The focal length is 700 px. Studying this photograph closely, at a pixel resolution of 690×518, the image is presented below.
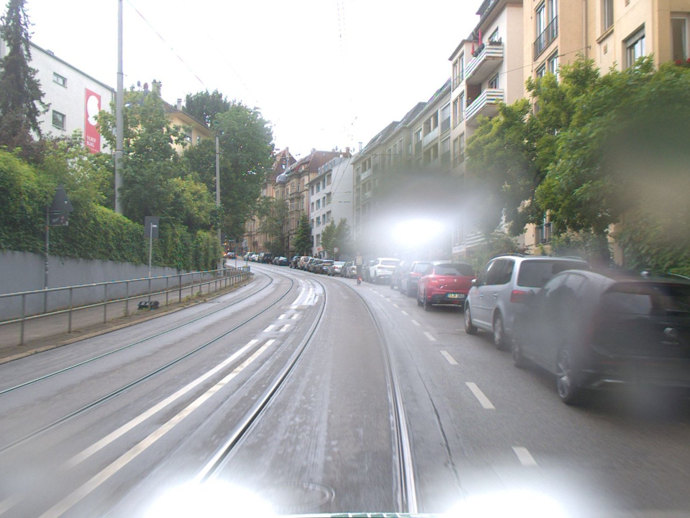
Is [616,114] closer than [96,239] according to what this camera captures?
Yes

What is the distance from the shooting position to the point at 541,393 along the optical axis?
822 cm

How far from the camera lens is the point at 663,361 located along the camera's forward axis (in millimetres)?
6953

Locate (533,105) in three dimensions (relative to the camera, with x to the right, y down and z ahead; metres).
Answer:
(5.67, -4.40, 20.90)

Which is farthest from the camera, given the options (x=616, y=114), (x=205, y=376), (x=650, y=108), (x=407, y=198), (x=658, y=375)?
(x=407, y=198)

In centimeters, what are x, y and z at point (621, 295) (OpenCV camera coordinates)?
(285, 36, 716)

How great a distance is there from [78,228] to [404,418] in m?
16.3

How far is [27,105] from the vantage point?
23.2 metres

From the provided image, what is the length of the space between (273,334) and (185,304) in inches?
362

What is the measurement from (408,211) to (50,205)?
159 ft

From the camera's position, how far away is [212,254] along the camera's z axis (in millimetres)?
47696

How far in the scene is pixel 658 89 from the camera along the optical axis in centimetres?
1518

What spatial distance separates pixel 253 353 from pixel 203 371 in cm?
183

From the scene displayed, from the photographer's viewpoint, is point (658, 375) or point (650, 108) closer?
point (658, 375)

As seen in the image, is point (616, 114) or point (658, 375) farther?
point (616, 114)

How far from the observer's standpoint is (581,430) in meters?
6.45

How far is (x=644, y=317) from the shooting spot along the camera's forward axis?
6.54 m

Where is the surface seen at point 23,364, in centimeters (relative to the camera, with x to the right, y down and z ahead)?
(-484, 151, 1053)

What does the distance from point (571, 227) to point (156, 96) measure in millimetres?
18477

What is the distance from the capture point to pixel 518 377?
30.4 feet

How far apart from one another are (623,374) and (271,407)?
358cm

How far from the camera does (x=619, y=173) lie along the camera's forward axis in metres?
17.4

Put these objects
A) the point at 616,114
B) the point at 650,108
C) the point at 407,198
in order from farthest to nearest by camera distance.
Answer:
the point at 407,198, the point at 616,114, the point at 650,108
